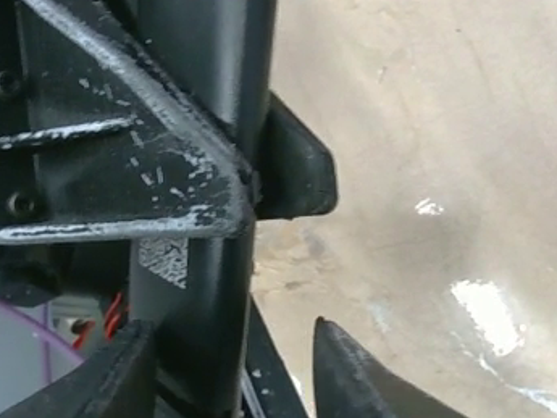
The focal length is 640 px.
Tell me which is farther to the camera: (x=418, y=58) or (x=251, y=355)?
(x=251, y=355)

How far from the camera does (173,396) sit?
14.1 centimetres

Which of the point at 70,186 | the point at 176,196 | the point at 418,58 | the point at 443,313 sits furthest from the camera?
the point at 418,58

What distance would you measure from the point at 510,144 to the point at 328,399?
241 mm

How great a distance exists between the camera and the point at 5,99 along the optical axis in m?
0.15

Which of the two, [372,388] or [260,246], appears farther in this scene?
[260,246]

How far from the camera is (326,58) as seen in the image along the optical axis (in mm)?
396

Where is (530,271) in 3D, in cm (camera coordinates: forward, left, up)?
(30.0, -11.6, -3.0)

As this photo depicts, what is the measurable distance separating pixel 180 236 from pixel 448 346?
0.749 feet

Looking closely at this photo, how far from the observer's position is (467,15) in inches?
13.57

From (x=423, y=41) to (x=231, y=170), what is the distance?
274 mm

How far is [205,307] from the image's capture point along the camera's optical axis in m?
0.13

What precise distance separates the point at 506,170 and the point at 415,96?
0.07 metres

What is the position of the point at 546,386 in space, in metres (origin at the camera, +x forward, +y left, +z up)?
(0.285, -0.120, -0.080)

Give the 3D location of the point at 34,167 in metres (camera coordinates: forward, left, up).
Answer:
(0.158, 0.062, 0.011)

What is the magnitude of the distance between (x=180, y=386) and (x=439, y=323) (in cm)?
20.9

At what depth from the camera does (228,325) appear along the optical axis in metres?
0.13

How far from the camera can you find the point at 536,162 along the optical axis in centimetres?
30.8

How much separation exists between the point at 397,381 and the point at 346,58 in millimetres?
308

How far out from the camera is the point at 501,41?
1.084 feet

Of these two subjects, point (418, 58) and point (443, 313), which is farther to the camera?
point (418, 58)

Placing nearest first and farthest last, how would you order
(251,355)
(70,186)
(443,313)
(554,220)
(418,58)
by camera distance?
(70,186), (554,220), (443,313), (418,58), (251,355)

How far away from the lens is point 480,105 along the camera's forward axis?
13.03 inches
